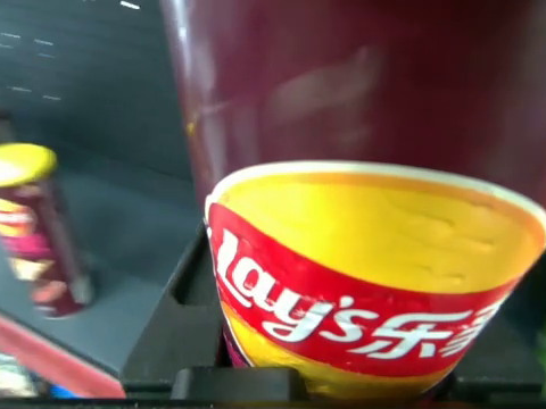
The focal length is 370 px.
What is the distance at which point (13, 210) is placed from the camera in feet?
1.229

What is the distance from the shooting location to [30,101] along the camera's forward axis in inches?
27.93

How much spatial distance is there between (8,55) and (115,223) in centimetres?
36.5

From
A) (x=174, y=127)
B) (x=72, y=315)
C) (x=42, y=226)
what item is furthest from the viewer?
(x=174, y=127)

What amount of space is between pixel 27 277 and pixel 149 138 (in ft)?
0.931

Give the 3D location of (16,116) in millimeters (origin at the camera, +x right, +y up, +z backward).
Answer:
(-511, 176, -750)

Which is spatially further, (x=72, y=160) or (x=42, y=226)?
(x=72, y=160)

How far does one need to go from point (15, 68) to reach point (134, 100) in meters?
0.273

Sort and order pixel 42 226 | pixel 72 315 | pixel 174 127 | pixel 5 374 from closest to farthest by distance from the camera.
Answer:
pixel 42 226
pixel 72 315
pixel 174 127
pixel 5 374

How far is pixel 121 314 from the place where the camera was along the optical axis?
0.486 metres

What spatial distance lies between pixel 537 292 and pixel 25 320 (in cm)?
65.0

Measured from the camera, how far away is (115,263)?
557mm

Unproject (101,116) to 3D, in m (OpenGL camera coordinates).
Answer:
(-0.294, 0.152, -0.645)

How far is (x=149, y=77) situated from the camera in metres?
0.556

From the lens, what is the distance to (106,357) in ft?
1.430

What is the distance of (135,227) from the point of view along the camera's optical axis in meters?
0.621

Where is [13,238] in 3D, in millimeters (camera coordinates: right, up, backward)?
(-269, -35, -390)

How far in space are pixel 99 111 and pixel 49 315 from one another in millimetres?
346

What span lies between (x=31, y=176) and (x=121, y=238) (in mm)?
242

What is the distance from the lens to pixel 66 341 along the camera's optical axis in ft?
1.464

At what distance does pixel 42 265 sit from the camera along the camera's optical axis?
1.377ft

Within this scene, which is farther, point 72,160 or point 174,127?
point 72,160
